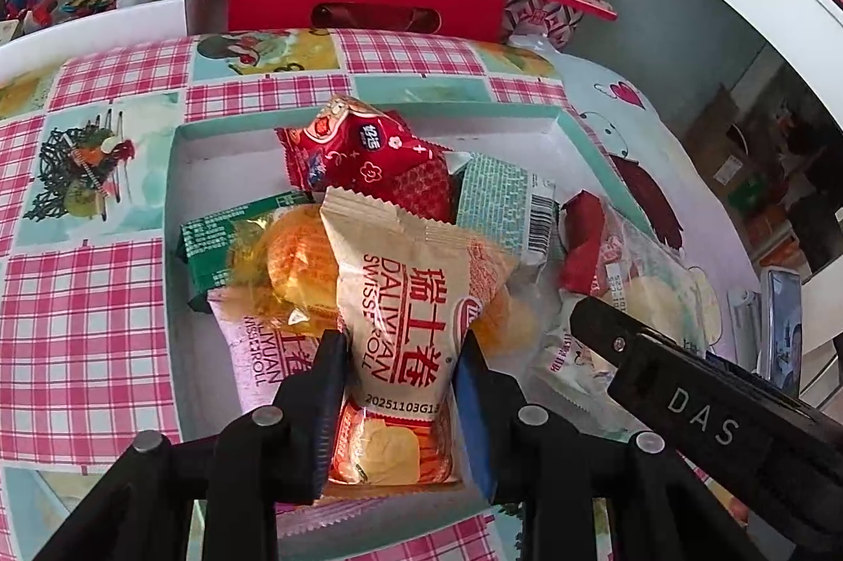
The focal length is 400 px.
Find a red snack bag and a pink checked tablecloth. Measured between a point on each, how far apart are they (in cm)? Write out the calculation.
Red snack bag: at (369, 164), depth: about 21.0 cm
Pink checked tablecloth: at (71, 313), depth: about 15.9 cm
Offset across the image: about 17.9 cm
Depth offset = 21.0 - 15.9 = 5.1 cm
Straight-line distance = sqrt(offset across the image^2 + depth offset^2) = sqrt(17.9^2 + 5.1^2) = 18.6 cm
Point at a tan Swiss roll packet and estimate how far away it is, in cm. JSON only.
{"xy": [406, 306], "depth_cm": 10.4}
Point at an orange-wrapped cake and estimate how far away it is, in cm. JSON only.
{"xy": [292, 271], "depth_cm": 12.9}
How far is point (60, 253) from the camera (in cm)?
17.3
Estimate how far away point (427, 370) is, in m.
0.103
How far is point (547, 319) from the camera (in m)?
0.215
